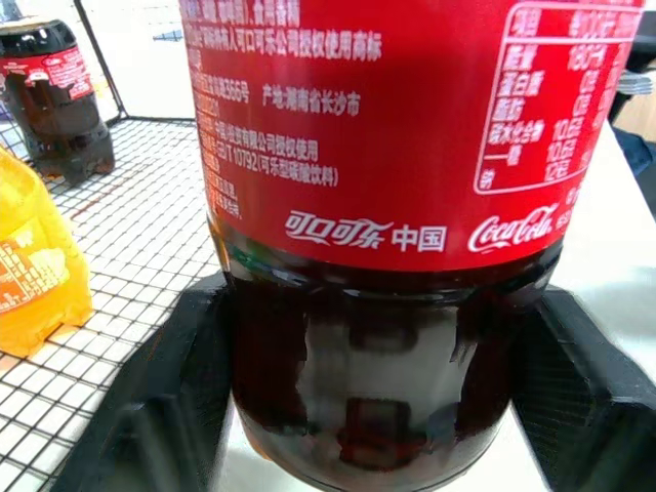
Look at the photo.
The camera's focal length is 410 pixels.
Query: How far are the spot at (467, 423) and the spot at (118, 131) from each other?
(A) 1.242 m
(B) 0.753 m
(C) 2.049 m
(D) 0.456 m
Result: D
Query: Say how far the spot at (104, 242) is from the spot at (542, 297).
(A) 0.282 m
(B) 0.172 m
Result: A
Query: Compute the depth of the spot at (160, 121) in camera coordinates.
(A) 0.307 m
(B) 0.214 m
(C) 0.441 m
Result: C
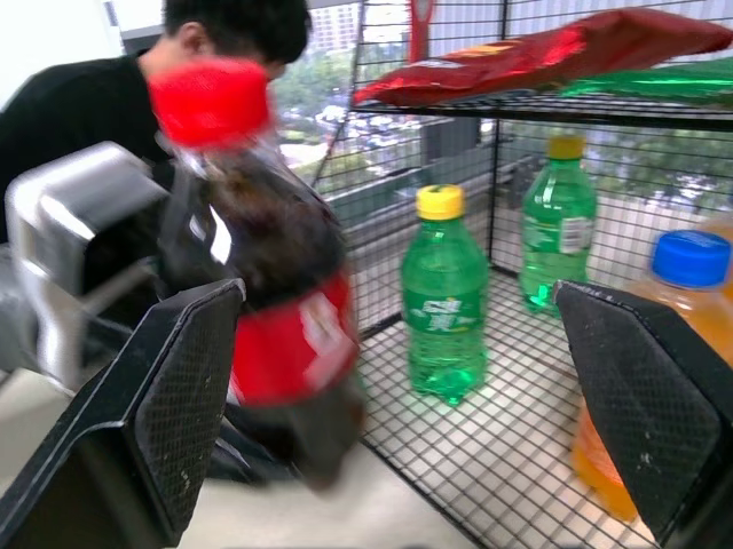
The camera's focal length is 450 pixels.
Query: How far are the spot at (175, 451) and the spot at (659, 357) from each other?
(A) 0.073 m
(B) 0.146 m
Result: A
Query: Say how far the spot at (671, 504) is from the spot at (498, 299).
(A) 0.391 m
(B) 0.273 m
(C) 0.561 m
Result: A
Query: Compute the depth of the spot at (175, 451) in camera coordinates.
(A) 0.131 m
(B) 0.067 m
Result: B
